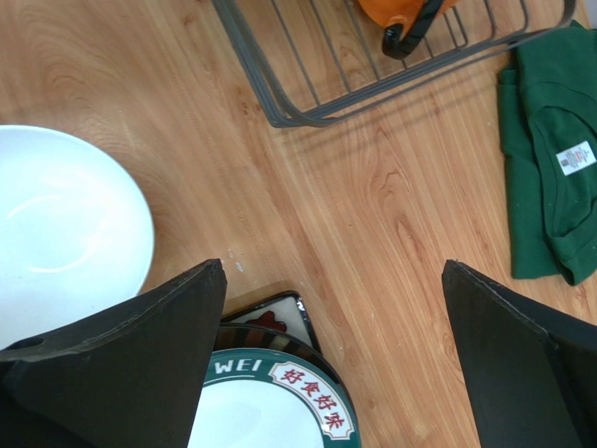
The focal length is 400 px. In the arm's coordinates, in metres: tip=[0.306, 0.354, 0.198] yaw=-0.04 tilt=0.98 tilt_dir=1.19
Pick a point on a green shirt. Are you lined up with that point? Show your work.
Green shirt: at (586, 212)
Where the gripper would land if it went straight down: (235, 249)
Error right in the picture ≈ 0.377 m
Error up in the picture ≈ 0.032 m
Picture right, in the arm's axes = (cos(yaw), sin(yaw)) = (cos(-0.04), sin(-0.04)) = (0.999, -0.040)
Picture up, in the arm's axes = (-sin(yaw), cos(yaw)) = (0.040, 0.999)
Move = error right × picture right + error up × picture up = 0.377 × (0.999, -0.040) + 0.032 × (0.040, 0.999) = (0.378, 0.017) m
Target = tip + move = (0.306, 0.354) + (0.378, 0.017) = (0.684, 0.371) m
Length of the move = √(0.378² + 0.017²) = 0.378 m
Lined up (within 0.02 m)? 0.378 ≥ 0.02, so no
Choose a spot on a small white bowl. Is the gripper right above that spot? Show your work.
Small white bowl: at (50, 223)
Where the gripper would land if it went straight down: (235, 249)
Error right in the picture ≈ -0.119 m
Error up in the picture ≈ 0.020 m
Picture right, in the arm's axes = (cos(yaw), sin(yaw)) = (cos(-0.04), sin(-0.04)) = (0.999, -0.040)
Picture up, in the arm's axes = (-sin(yaw), cos(yaw)) = (0.040, 0.999)
Move = error right × picture right + error up × picture up = -0.119 × (0.999, -0.040) + 0.020 × (0.040, 0.999) = (-0.118, 0.025) m
Target = tip + move = (0.306, 0.354) + (-0.118, 0.025) = (0.188, 0.379) m
Length of the move = √((-0.118)² + 0.025²) = 0.121 m
Lined up (within 0.02 m)? 0.121 ≥ 0.02, so no
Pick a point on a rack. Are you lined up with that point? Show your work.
Rack: at (323, 76)
Where the gripper would land if it went straight down: (235, 249)
Error right in the picture ≈ 0.072 m
Error up in the picture ≈ 0.144 m
Picture right, in the arm's axes = (cos(yaw), sin(yaw)) = (cos(-0.04), sin(-0.04)) = (0.999, -0.040)
Picture up, in the arm's axes = (-sin(yaw), cos(yaw)) = (0.040, 0.999)
Move = error right × picture right + error up × picture up = 0.072 × (0.999, -0.040) + 0.144 × (0.040, 0.999) = (0.078, 0.141) m
Target = tip + move = (0.306, 0.354) + (0.078, 0.141) = (0.384, 0.495) m
Length of the move = √(0.078² + 0.141²) = 0.161 m
Lined up (within 0.02 m)? 0.161 ≥ 0.02, so no
